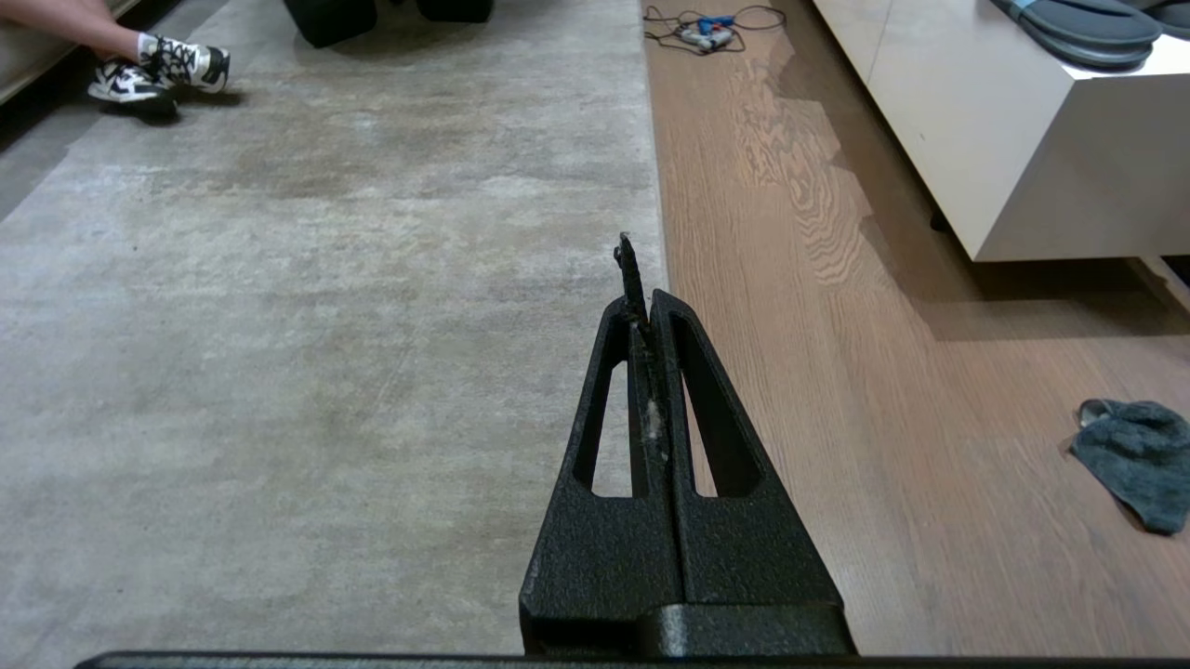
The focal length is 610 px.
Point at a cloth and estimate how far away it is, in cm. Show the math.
Position in the image: (1134, 460)
Edges: (1129, 401), (1129, 510)
Span in pixels = 510 - 401 = 109 px
True span ~ 15.1 cm
Depth = focal length * true span / span in pixels = 610 * 15.1 / 109 = 84.5 cm
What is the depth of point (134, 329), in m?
1.063
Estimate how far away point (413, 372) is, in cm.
97.9
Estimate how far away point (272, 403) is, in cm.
94.8
